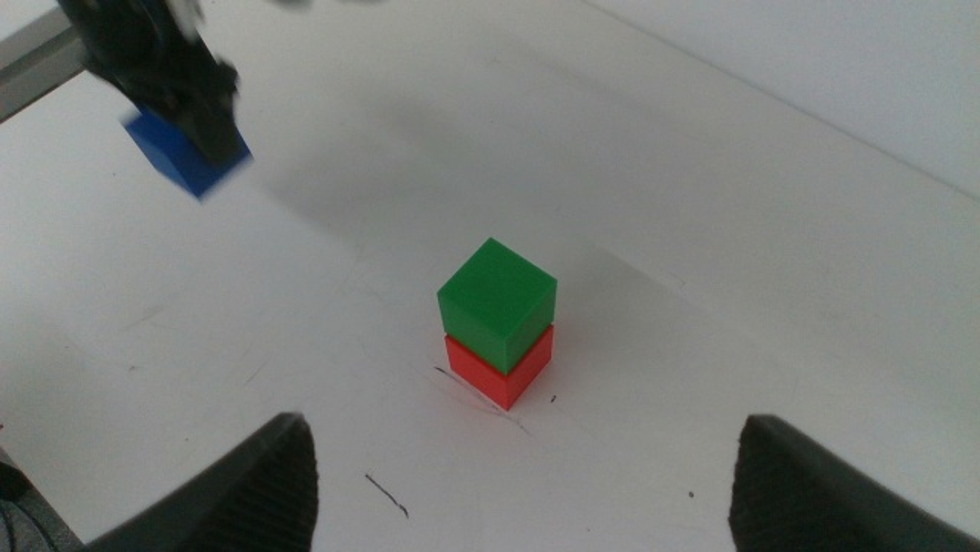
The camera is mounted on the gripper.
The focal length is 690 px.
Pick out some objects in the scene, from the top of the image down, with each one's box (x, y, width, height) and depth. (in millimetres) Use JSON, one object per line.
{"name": "green cube", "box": [438, 239, 119, 135], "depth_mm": 384}
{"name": "red cube", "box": [446, 325, 108, 86], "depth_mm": 443}

